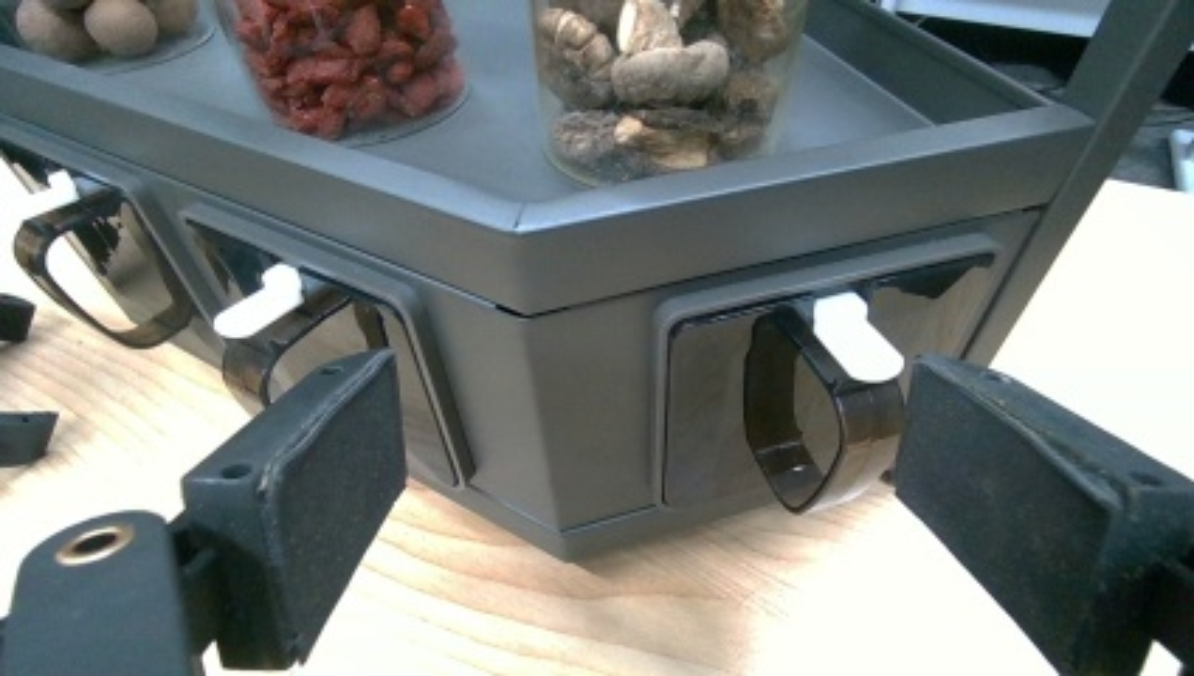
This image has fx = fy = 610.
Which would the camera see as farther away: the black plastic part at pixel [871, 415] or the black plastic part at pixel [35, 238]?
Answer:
black plastic part at pixel [35, 238]
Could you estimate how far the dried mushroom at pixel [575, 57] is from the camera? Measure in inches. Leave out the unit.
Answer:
5.2
